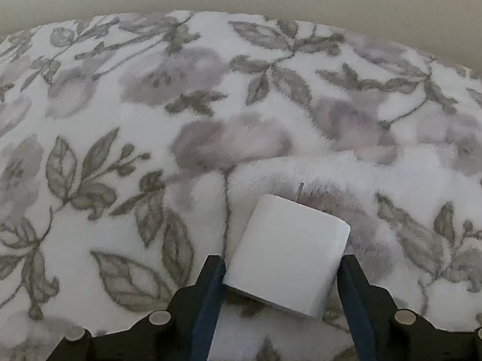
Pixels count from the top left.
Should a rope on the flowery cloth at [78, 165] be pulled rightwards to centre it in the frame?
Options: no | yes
yes
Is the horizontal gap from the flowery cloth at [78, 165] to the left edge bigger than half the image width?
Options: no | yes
no
